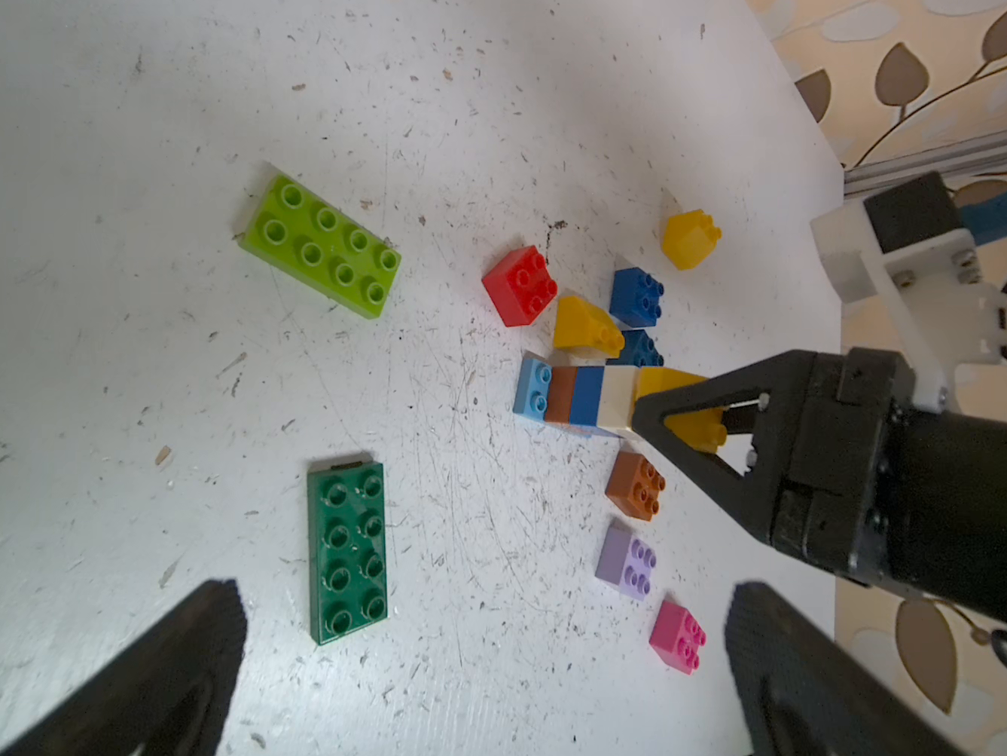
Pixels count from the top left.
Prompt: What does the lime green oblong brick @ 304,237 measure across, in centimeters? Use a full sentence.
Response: To fit around the lime green oblong brick @ 304,237, the fingers should spread 3.3 centimeters.

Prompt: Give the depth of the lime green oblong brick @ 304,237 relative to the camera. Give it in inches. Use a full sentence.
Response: Seen from the camera, the lime green oblong brick @ 304,237 lies at a depth of 8.2 inches.

